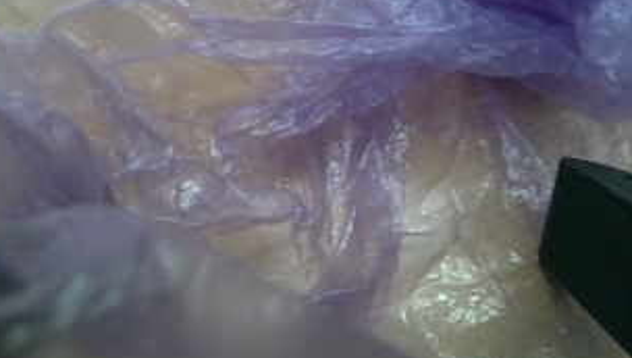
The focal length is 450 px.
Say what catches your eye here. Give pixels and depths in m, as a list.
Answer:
- crumpled purple bag (287, 115): 0.090 m

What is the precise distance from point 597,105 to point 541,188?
0.077 ft

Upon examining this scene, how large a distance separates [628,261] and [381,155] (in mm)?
42

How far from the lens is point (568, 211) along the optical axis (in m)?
0.08

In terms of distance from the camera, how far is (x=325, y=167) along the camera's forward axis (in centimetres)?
8.8

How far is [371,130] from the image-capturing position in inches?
3.60

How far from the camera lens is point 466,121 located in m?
0.09

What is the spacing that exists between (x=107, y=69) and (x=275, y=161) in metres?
0.04

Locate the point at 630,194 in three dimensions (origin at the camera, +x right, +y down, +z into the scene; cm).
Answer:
(4.5, 0.2, 6.9)

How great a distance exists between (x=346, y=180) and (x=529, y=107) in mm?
42

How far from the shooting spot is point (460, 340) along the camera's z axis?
80 mm

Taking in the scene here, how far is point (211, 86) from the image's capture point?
0.302ft

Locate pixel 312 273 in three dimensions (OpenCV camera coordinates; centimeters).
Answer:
(-0.1, 1.7, 8.3)

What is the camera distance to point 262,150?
88 millimetres

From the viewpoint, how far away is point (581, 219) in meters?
0.07
